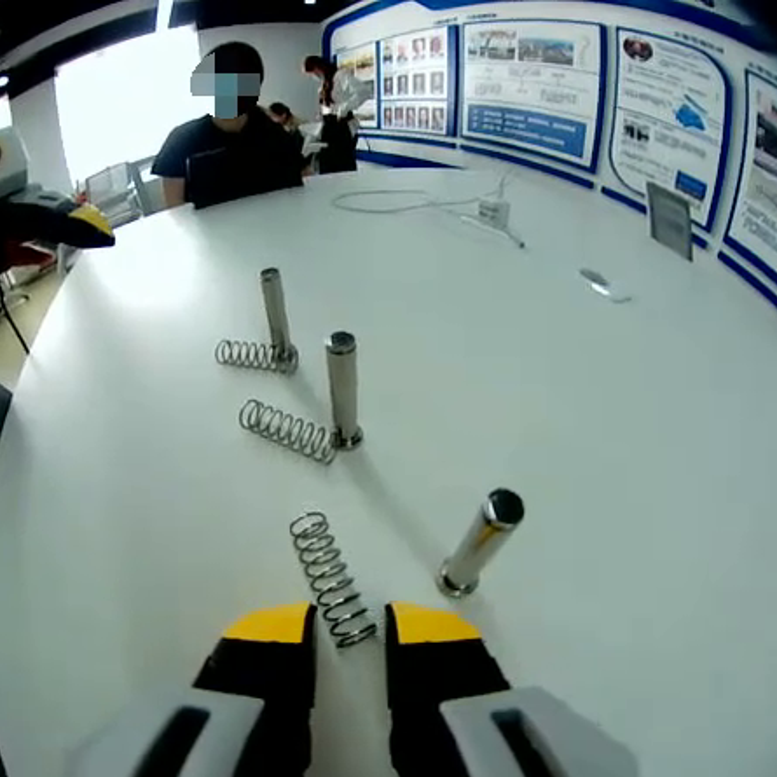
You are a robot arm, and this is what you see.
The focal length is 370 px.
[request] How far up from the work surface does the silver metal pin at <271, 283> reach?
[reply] Approx. 5.6 centimetres.
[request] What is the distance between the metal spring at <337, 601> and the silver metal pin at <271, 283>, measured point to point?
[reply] Approx. 15.9 centimetres.
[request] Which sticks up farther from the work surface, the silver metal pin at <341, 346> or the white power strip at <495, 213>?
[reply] The silver metal pin.
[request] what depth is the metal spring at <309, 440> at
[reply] Approx. 17.8 centimetres.
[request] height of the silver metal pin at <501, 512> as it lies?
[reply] Approx. 5.8 centimetres.
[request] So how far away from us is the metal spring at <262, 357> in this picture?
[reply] Approx. 22.3 centimetres.
